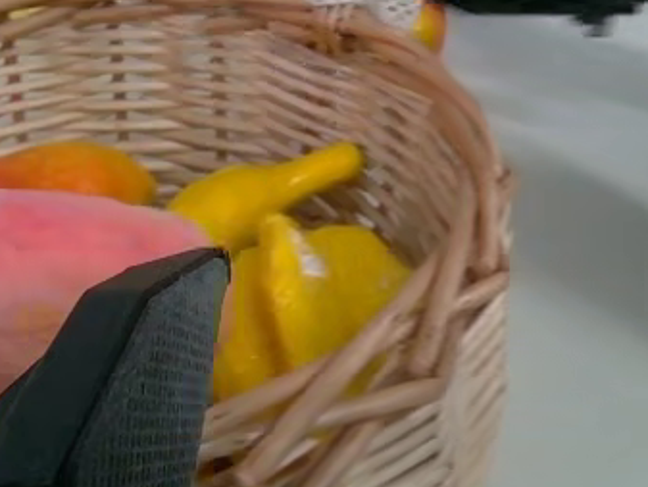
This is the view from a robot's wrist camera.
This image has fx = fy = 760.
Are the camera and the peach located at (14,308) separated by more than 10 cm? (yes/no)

yes

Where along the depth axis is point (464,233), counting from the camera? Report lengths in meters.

Its depth is about 0.148 m.

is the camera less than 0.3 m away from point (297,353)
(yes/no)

yes

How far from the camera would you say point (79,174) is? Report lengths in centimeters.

It's about 24.5 cm away.

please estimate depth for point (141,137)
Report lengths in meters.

Estimated at 0.276 m.

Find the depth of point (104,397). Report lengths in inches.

I'd say 2.7 in.

